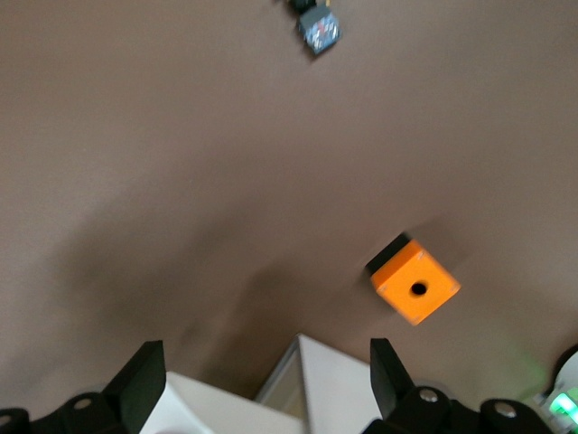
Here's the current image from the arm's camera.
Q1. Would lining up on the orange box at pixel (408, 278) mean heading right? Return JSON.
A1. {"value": true}

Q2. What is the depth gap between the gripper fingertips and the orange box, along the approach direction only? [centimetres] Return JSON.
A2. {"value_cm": 25.5}

